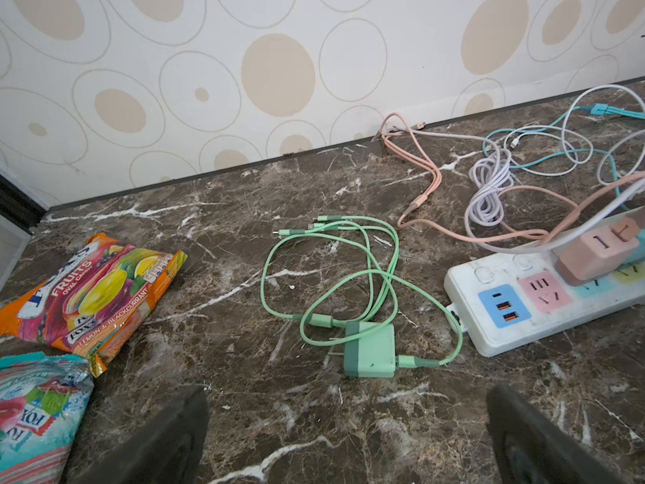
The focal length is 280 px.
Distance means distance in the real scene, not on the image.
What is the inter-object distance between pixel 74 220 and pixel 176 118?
203mm

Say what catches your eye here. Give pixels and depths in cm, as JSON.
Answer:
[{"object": "mint-green plug", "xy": [370, 350], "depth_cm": 24.5}]

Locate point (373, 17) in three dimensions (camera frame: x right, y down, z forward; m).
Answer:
(0.070, -0.285, 0.379)

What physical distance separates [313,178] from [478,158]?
245mm

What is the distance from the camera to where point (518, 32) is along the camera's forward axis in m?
0.41

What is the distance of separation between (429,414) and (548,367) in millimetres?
113

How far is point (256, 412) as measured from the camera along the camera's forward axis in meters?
0.26

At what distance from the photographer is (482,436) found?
21.7 cm

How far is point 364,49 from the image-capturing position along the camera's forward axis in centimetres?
40.5

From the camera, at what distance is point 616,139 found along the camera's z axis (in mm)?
378

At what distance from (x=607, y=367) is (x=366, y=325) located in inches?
8.38

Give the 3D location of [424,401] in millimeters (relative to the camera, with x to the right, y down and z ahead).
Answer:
(89, 128, 238)

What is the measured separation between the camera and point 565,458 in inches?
2.32

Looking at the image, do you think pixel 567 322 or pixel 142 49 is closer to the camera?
pixel 567 322

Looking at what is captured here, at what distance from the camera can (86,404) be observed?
279 mm

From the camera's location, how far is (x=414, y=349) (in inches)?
10.42

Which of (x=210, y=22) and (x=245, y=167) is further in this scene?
(x=245, y=167)

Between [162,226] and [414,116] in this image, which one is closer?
[162,226]
